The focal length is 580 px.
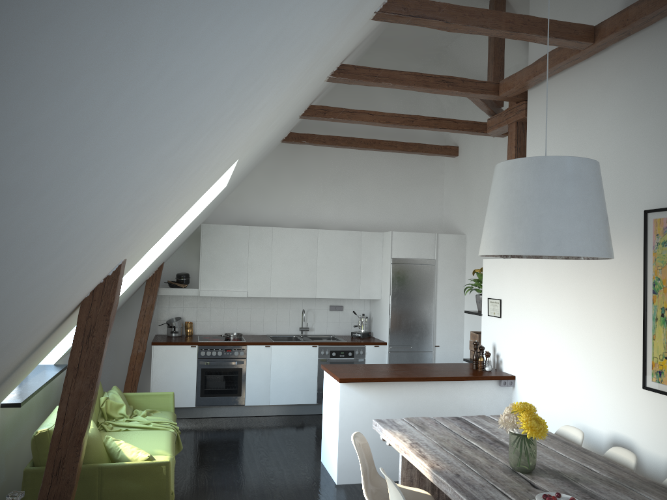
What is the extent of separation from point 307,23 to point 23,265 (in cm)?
112

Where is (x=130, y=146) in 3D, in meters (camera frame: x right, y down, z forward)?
(-0.42, -0.22, 1.20)

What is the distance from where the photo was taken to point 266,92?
236 centimetres

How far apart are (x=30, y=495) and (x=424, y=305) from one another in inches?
204

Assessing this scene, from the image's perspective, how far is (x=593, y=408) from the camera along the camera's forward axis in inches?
169

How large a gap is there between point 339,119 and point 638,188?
3.30 meters

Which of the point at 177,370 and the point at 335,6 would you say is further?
the point at 177,370

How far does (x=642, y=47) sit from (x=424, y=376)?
121 inches

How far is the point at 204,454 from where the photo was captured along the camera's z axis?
18.5ft

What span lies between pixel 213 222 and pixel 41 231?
21.9 ft

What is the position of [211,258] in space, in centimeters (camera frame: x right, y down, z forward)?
(-154, 10, 726)

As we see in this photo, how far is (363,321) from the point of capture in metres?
8.01

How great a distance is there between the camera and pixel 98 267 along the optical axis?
2336 millimetres

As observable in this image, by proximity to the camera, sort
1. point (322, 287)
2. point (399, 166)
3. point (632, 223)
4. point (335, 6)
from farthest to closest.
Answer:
1. point (399, 166)
2. point (322, 287)
3. point (632, 223)
4. point (335, 6)

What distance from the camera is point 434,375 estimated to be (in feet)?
17.0

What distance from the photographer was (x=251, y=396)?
7.05 m

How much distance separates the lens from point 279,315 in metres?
7.91

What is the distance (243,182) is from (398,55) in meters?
2.72

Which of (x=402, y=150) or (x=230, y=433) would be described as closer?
(x=230, y=433)

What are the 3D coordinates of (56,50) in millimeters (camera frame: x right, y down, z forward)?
(-295, -213, 615)

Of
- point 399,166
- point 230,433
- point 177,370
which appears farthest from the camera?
point 399,166

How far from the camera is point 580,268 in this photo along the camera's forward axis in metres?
4.50

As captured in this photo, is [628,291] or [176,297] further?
[176,297]
